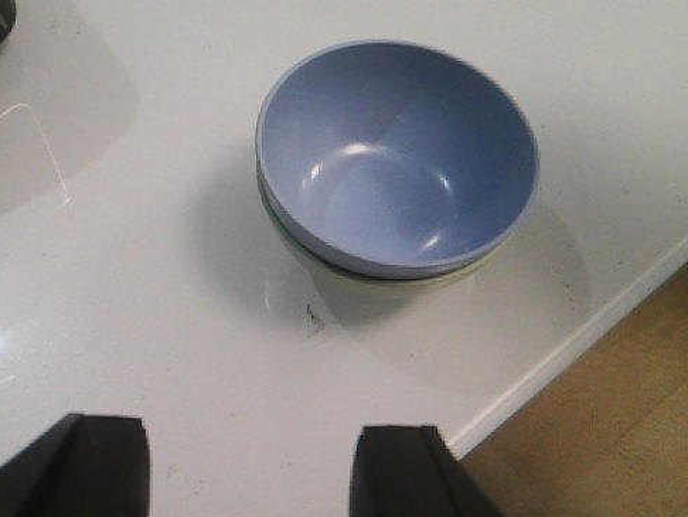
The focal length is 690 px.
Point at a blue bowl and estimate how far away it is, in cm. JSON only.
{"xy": [397, 156], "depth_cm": 38.4}
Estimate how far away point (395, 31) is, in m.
0.45
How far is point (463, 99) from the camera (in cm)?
35.7
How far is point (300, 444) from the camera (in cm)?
33.9
